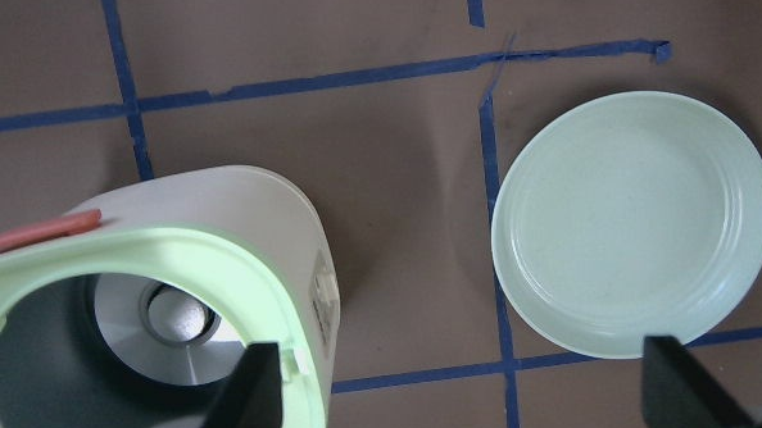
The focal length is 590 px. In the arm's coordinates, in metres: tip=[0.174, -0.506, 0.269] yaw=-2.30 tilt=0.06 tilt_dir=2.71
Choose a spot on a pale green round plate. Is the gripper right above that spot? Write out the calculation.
Pale green round plate: at (634, 210)
Where the gripper would land: (424, 162)
Gap right in the image ≈ 0.152 m
Gap up in the image ≈ -0.040 m
Image right, in the arm's axes = (cos(yaw), sin(yaw)) = (cos(-2.30), sin(-2.30)) = (-0.666, -0.746)
Image up, in the arm's axes = (-sin(yaw), cos(yaw)) = (0.746, -0.666)
Move = gap right × image right + gap up × image up = 0.152 × (-0.666, -0.746) + (-0.040) × (0.746, -0.666) = (-0.131, -0.087) m
Target = tip + move = (0.174, -0.506) + (-0.131, -0.087) = (0.043, -0.593) m
Distance to move = √((-0.131)² + (-0.087)²) = 0.157 m
Lined up (within 0.02 m)? 0.157 ≥ 0.02, so no
